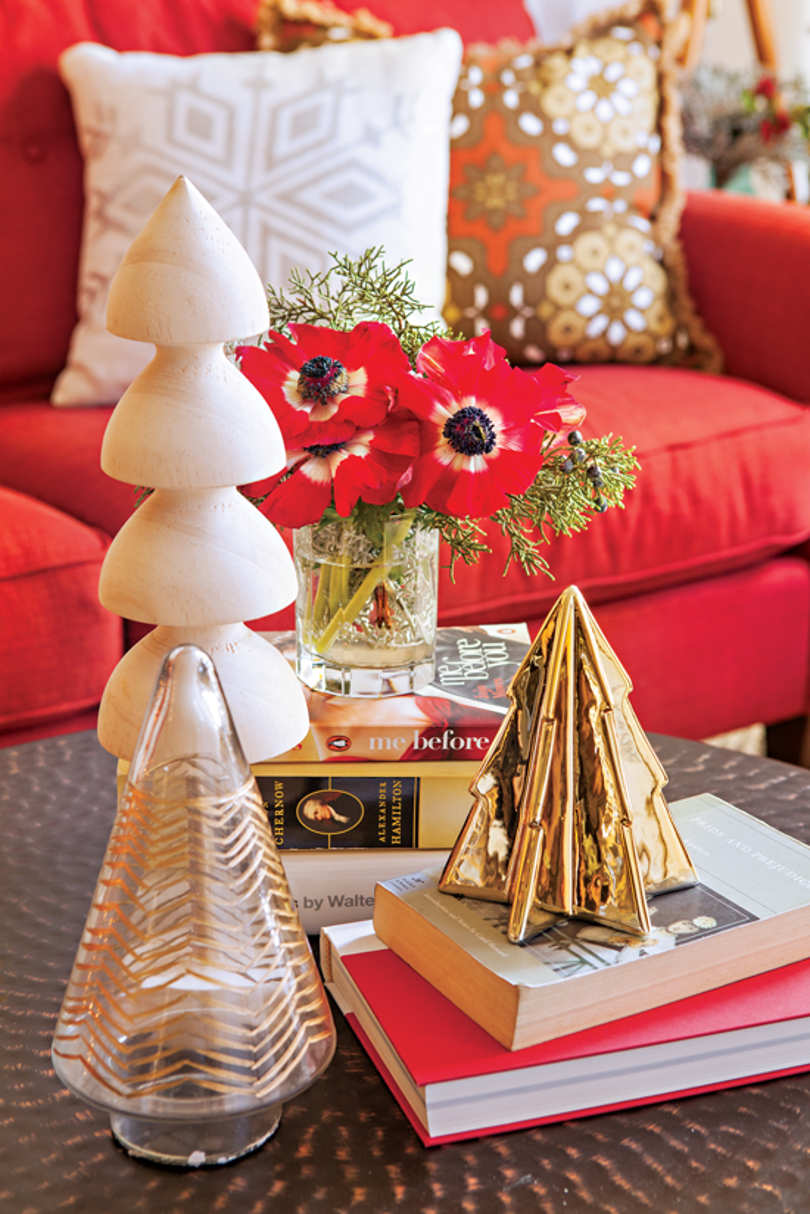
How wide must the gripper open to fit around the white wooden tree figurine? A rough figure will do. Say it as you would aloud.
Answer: ninety millimetres
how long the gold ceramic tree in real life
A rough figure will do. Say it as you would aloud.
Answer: one hundred sixty-nine millimetres
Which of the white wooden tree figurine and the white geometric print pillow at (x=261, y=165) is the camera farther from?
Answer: the white geometric print pillow
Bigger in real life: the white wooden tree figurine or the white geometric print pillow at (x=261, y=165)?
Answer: the white geometric print pillow
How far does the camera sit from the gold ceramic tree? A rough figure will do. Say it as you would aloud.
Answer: eight hundred ninety millimetres
